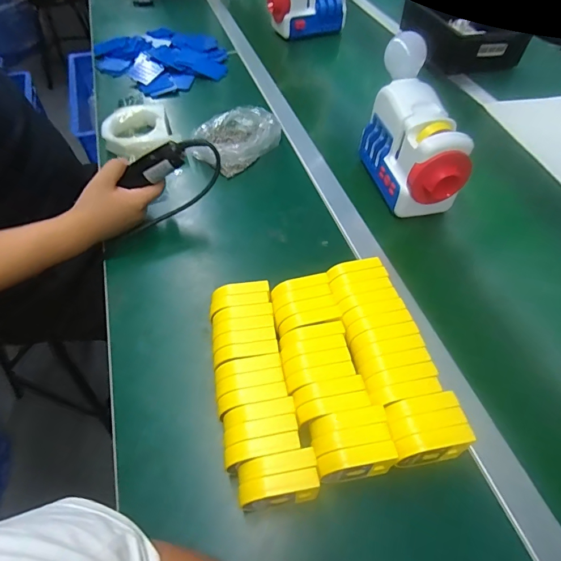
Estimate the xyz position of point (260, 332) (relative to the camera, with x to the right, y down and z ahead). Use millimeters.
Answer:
(-22, 58, 426)

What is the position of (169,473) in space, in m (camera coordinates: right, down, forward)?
(-0.112, 0.194, 0.389)

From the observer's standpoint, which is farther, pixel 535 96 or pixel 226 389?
pixel 535 96

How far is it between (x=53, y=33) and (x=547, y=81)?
91.77 inches

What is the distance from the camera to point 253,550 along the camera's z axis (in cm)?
35.6

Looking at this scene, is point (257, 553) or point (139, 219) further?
point (139, 219)

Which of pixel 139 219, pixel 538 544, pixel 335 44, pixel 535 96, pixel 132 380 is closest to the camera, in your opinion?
pixel 538 544

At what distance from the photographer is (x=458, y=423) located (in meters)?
0.360

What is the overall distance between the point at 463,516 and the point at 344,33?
1.083m

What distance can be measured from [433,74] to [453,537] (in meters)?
0.932

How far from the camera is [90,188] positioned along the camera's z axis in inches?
20.62

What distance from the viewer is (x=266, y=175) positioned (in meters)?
0.669

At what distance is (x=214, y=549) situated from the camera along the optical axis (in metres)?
0.353

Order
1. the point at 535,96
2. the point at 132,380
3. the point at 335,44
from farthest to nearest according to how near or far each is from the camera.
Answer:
the point at 335,44
the point at 535,96
the point at 132,380

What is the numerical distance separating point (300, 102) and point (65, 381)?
3.384 feet

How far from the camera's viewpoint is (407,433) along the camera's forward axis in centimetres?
36.2

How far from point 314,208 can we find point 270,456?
15.59 inches

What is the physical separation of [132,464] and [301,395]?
0.605ft

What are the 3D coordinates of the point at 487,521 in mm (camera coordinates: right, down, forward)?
(192, 223, 358)

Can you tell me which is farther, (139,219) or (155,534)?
(139,219)

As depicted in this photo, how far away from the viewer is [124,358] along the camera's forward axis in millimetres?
457

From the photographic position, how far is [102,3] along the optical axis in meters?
1.101

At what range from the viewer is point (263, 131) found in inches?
25.72
